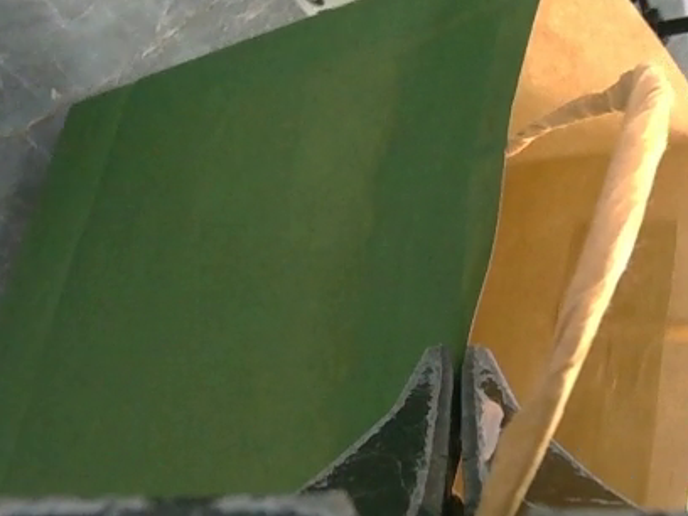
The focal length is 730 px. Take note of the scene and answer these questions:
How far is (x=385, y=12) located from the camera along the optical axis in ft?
0.662

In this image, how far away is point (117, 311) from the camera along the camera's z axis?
0.834 feet

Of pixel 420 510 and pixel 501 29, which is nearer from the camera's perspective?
pixel 420 510

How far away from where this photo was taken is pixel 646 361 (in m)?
0.240

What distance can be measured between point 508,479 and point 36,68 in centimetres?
37.1

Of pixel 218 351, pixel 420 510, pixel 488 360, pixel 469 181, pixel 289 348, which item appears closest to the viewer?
pixel 420 510

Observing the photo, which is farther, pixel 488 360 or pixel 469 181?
pixel 469 181

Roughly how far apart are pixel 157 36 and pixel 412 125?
0.943 feet

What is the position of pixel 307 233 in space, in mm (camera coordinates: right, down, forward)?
(-8, -6, 190)

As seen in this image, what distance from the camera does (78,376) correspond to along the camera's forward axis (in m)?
0.259

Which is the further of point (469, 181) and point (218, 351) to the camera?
point (218, 351)

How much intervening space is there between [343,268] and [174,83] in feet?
0.471

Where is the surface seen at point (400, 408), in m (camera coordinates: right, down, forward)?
(0.009, 0.022, 0.105)

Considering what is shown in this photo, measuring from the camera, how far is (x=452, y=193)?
6.17 inches

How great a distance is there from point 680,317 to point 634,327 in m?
0.017

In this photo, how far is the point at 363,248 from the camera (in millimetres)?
172

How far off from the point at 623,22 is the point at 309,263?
0.378 feet

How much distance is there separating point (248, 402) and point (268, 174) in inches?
2.60

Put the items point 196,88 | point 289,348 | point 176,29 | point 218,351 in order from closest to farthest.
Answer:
1. point 289,348
2. point 218,351
3. point 196,88
4. point 176,29

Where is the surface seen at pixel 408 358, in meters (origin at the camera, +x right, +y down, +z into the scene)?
(0.014, 0.020, 0.149)

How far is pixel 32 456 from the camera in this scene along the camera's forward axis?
0.863ft

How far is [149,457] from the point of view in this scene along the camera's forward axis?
209mm

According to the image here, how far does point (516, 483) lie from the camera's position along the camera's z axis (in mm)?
77
